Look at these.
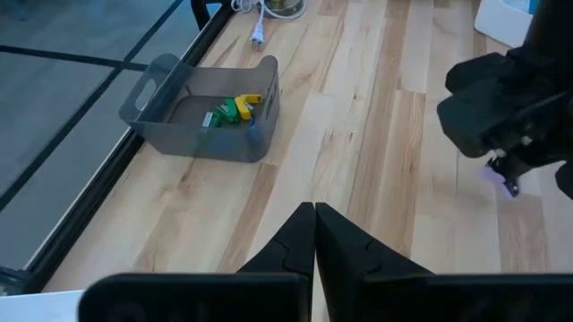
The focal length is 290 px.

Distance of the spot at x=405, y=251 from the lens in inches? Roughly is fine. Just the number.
12
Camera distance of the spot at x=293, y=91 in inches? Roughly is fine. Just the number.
19
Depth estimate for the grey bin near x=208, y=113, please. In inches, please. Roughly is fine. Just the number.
17
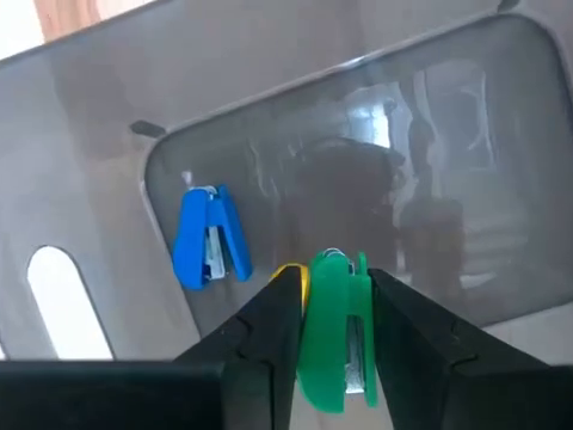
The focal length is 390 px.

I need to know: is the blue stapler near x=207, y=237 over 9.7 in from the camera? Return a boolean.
false
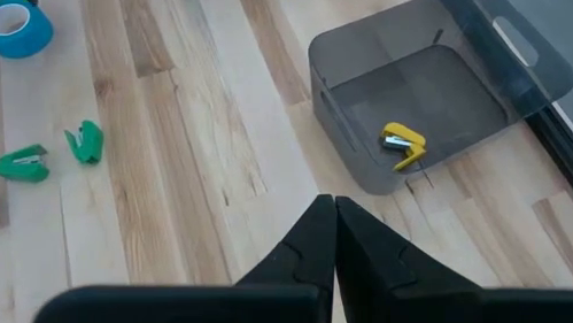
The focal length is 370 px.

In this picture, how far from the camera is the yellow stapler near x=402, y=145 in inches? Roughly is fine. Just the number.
13
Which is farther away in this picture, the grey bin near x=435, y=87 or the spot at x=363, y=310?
grey bin near x=435, y=87
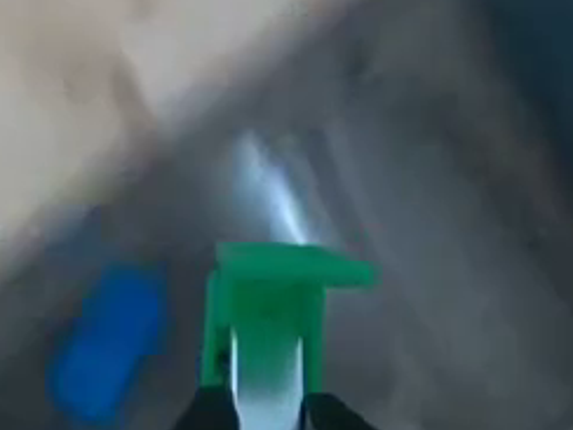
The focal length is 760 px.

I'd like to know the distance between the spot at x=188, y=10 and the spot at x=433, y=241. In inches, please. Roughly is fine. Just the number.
4
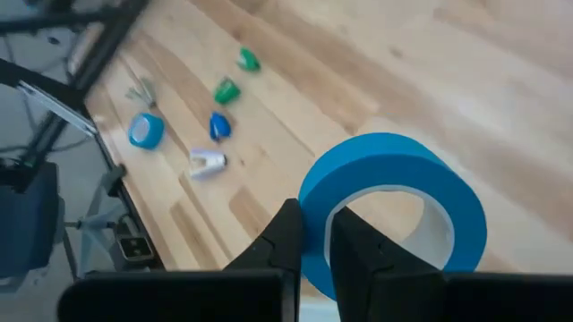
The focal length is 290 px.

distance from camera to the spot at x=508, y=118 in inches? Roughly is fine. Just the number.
10
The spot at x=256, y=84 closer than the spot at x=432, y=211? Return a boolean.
false
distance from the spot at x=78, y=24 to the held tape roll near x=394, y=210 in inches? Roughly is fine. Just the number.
26
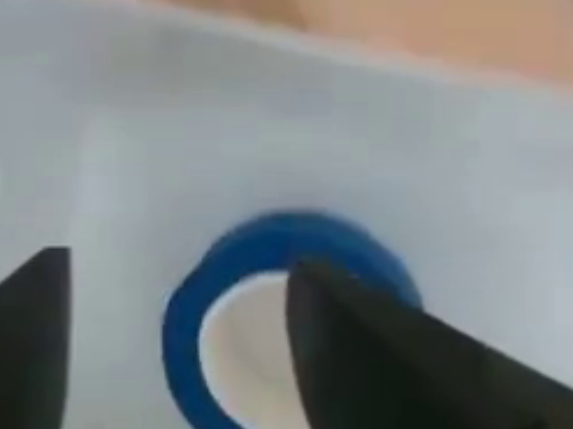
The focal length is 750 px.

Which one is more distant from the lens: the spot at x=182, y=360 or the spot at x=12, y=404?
spot at x=182, y=360
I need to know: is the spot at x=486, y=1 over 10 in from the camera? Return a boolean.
false
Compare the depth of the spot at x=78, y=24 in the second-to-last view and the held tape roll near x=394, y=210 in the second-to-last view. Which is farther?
spot at x=78, y=24 in the second-to-last view
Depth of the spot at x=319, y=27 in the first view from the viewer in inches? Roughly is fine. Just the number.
22
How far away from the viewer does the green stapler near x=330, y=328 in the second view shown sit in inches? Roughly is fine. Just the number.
4
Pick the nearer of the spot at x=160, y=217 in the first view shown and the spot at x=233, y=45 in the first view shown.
spot at x=160, y=217 in the first view shown
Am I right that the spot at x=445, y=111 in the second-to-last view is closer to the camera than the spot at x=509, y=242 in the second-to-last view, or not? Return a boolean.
false
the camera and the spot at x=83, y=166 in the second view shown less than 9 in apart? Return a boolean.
true
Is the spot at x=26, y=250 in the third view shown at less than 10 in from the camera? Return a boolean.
false
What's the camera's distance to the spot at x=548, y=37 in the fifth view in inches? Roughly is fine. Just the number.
10
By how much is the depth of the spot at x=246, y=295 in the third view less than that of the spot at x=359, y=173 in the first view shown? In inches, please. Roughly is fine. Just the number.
13
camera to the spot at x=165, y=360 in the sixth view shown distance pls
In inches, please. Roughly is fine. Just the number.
7
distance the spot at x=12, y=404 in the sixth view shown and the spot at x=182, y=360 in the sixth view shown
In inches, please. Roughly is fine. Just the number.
5
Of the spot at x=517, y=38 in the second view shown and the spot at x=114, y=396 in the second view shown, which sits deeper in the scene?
spot at x=517, y=38 in the second view shown
